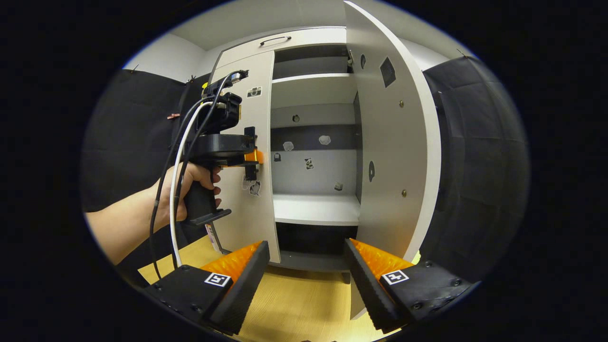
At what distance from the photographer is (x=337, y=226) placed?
691mm

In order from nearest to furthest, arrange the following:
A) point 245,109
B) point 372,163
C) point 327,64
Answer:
1. point 372,163
2. point 245,109
3. point 327,64

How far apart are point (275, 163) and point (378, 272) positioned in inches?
25.08

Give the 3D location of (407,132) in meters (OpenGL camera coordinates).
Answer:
(0.093, 0.043, -0.110)

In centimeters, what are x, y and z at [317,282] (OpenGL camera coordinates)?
(4.7, -45.2, -42.7)

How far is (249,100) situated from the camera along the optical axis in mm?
320

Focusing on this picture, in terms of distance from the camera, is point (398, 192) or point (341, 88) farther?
point (341, 88)

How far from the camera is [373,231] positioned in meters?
0.218

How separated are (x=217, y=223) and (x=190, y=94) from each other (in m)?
1.090

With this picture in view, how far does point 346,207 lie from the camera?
47.0cm

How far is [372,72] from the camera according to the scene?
167mm

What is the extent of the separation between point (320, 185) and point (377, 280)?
582mm

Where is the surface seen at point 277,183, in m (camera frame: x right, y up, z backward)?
(-0.124, -0.046, -0.684)

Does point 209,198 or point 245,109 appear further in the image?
point 245,109

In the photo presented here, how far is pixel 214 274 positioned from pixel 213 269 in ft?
0.047

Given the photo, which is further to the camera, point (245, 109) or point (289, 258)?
point (289, 258)

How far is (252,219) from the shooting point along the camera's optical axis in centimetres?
39.3

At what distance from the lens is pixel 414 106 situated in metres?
0.087

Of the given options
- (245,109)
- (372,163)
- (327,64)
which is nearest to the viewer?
(372,163)

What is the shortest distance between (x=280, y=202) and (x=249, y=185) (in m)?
0.193

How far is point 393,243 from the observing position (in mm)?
128

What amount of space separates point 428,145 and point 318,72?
671 mm

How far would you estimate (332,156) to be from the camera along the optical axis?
615 mm
